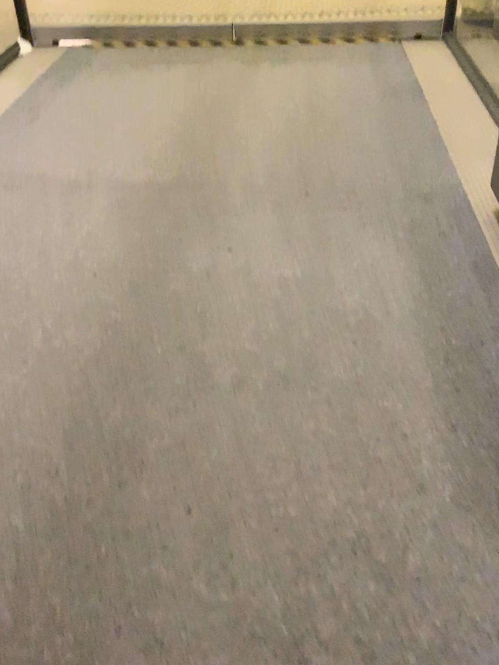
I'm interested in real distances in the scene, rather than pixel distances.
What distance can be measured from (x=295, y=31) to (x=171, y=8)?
98 cm

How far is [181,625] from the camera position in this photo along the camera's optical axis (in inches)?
50.8

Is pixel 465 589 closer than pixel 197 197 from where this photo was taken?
Yes

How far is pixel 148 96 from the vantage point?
3.71 metres

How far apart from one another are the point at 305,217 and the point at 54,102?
1.91 m

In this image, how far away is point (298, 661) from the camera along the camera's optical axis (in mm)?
1230

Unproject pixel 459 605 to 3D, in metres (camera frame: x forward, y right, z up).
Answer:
(1.29, 0.38, -0.50)

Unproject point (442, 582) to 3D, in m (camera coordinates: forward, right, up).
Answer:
(1.33, 0.36, -0.47)

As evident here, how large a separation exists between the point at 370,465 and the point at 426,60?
320 cm

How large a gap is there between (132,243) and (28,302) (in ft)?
1.44

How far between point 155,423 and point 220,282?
2.07 feet

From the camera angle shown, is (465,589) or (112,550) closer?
(465,589)

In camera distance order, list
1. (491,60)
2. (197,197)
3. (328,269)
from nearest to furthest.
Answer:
(328,269)
(197,197)
(491,60)

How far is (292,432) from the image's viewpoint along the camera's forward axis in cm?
166

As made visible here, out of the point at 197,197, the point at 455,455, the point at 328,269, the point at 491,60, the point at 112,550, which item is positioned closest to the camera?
the point at 112,550

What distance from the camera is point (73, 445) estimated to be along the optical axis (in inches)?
65.3

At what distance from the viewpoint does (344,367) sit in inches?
72.4

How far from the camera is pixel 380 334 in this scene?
1.94 meters

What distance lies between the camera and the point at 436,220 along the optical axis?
2463mm

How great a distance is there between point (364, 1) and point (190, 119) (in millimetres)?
2229

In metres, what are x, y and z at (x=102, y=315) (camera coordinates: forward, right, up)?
(2.07, -0.44, 0.05)

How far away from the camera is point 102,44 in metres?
4.58

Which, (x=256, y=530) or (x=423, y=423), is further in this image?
(x=423, y=423)
